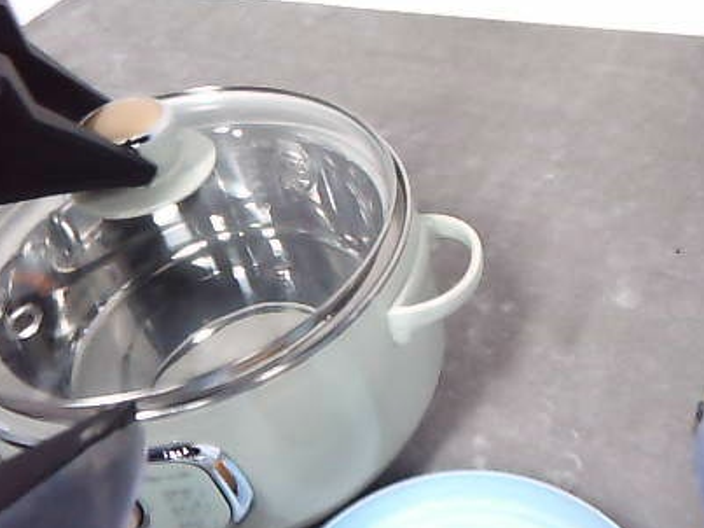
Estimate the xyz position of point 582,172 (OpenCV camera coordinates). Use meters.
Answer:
(0.178, -0.071, 0.597)

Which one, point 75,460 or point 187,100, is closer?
point 75,460

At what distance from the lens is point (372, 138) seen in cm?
42.1

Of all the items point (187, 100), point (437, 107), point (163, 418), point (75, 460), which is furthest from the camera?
point (437, 107)

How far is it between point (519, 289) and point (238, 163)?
7.92 inches

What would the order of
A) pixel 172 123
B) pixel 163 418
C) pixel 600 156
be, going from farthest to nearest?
pixel 600 156 > pixel 172 123 > pixel 163 418

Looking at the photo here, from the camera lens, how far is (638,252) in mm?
525

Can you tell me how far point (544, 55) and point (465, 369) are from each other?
373 millimetres

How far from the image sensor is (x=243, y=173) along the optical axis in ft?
1.600

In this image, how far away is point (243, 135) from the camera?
477 mm

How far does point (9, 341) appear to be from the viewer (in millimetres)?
412

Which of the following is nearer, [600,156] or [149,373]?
[149,373]

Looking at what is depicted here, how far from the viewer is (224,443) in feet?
1.122

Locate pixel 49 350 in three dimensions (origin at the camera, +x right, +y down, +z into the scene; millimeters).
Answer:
(-161, 47, 440)

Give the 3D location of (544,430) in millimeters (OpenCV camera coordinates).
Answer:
(109, 95, 441)

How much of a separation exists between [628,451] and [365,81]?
0.451m

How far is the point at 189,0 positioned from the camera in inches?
37.73

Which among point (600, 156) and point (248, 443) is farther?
point (600, 156)

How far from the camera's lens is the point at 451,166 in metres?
0.631

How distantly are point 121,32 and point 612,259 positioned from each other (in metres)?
0.649

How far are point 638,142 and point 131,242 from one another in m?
0.387

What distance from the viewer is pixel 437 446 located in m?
0.449

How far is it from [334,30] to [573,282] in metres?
0.444
